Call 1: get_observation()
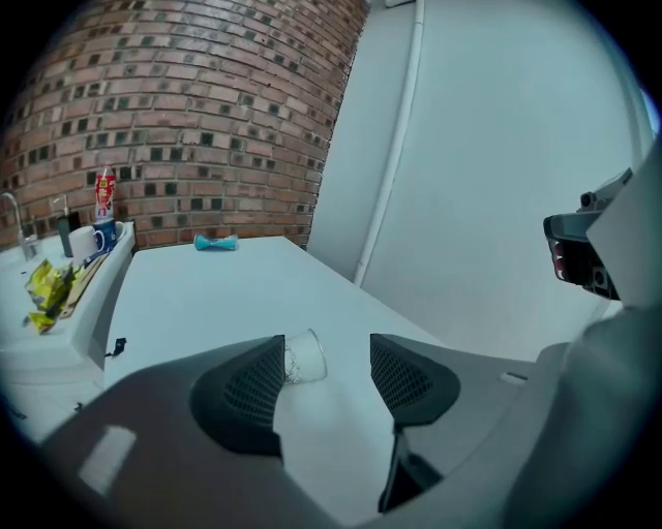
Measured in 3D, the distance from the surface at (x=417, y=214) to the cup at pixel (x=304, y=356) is 56.3 centimeters.
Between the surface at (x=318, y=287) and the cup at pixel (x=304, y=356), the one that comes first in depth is the cup at pixel (x=304, y=356).
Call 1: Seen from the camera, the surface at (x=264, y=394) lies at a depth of 6.9 centimeters.
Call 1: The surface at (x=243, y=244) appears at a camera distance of 54.6 centimeters.
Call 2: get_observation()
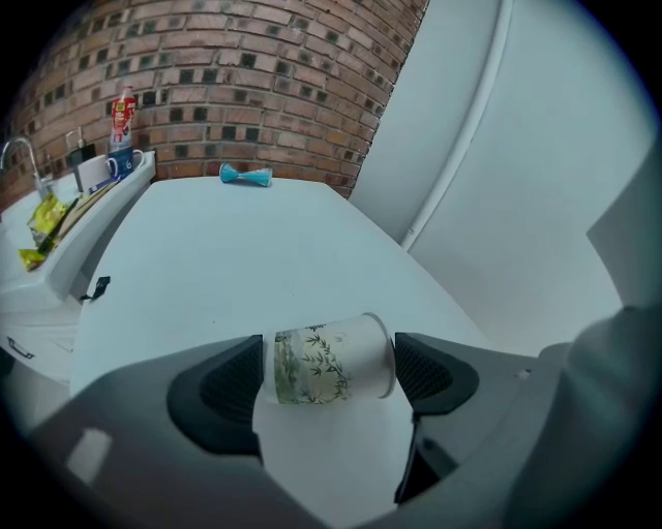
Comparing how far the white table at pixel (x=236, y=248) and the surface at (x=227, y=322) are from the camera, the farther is the white table at pixel (x=236, y=248).
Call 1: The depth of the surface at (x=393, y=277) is 61.6 centimeters.
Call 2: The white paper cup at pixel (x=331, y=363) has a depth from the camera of 8.2 centimeters.
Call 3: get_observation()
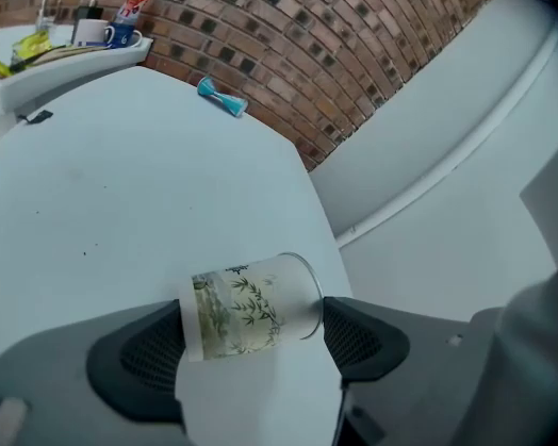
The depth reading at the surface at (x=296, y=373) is 13.3 centimeters.
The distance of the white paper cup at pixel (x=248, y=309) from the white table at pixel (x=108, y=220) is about 13.3 centimeters.
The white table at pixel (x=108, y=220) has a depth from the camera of 8.9 centimeters.
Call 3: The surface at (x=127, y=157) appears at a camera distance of 12.7 centimeters.
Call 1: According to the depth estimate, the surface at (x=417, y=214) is 51.2 centimeters from the camera.
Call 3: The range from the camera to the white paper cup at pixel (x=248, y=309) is 7.1 centimeters.
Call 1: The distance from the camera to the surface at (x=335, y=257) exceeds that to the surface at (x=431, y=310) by 30.2 centimeters.
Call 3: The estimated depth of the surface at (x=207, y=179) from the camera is 19.4 centimeters.
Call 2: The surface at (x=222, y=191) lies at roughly 31.7 centimeters from the camera.
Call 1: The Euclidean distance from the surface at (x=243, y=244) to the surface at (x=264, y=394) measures 58.0 centimeters.
